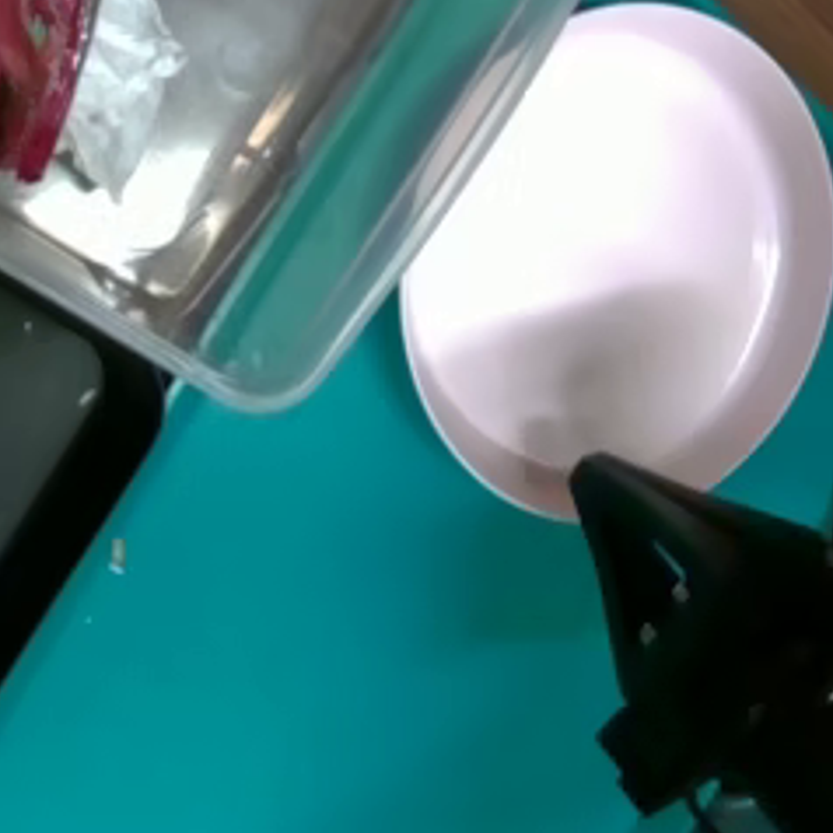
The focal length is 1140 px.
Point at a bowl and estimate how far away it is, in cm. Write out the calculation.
Location: (624, 274)
Endpoints: (501, 491), (774, 63)
Apparent span = sqrt((774 - 501)^2 + (491 - 63)^2) = 508 px
Actual span: about 18.3 cm
Depth = focal length * actual span / apparent span = 1140 * 18.3 / 508 = 41.1 cm
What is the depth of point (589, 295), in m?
0.42
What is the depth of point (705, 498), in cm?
35.7
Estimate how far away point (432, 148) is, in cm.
29.2
